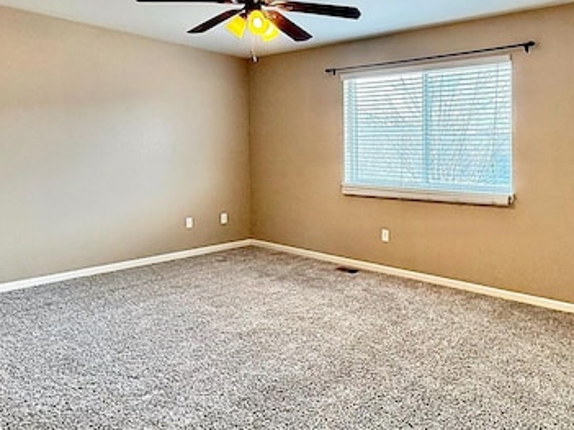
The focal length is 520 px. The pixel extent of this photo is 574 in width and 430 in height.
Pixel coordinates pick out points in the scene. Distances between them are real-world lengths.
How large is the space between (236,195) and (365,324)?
3.19 metres

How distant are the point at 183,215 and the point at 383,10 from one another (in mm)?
3122

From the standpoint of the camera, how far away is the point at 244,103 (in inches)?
252

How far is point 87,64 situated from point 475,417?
450 cm

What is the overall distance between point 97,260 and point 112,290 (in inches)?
29.1

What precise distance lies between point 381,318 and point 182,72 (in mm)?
3565

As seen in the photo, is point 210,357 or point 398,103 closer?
point 210,357

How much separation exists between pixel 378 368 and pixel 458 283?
1953 mm

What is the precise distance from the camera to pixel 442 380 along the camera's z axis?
2.76 metres

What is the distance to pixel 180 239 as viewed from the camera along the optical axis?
19.4ft

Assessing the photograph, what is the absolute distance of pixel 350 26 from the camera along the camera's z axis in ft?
15.5

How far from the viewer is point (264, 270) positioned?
528cm

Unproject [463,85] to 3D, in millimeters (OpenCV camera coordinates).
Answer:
(1565, -1143, 4462)

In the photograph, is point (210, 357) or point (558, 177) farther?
point (558, 177)

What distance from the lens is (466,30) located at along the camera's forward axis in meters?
4.38

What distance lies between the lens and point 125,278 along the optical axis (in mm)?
5021

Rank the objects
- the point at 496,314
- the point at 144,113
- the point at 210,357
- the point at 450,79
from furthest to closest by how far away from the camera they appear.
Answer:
the point at 144,113
the point at 450,79
the point at 496,314
the point at 210,357

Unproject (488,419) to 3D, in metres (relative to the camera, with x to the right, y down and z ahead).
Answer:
(0.93, 0.94, 2.36)

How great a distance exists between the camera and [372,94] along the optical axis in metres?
5.21

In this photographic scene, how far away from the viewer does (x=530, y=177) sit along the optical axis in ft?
13.4

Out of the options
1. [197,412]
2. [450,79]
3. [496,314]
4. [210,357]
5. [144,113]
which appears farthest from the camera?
[144,113]

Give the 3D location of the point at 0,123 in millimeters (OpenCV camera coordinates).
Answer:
(-2432, -785, 4491)

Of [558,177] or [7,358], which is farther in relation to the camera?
[558,177]
